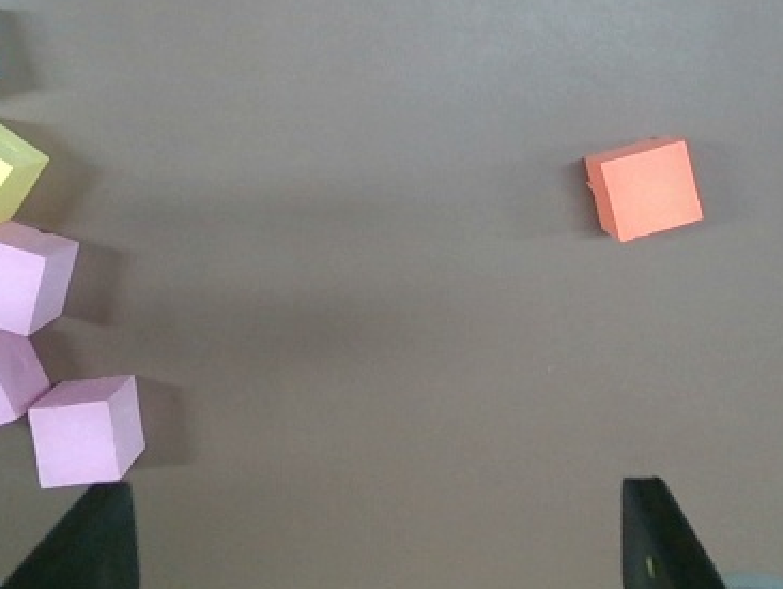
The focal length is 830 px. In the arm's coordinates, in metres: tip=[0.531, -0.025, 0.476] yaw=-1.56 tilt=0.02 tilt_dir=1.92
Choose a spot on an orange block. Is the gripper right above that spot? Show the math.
Orange block: at (640, 180)
Where the gripper would land: (424, 192)
Error right in the image ≈ 0.152 m
Error up in the image ≈ 0.014 m
Image right, in the arm's axes = (cos(yaw), sin(yaw)) = (cos(-1.56), sin(-1.56)) = (0.011, -1.000)
Image up, in the arm's axes = (-sin(yaw), cos(yaw)) = (1.000, 0.011)
Move = error right × image right + error up × image up = 0.152 × (0.011, -1.000) + 0.014 × (1.000, 0.011) = (0.016, -0.152) m
Target = tip + move = (0.531, -0.025) + (0.016, -0.152) = (0.547, -0.177) m
Distance to move = √(0.016² + (-0.152)²) = 0.153 m
Lined up (within 0.02 m)? 0.153 ≥ 0.02, so no
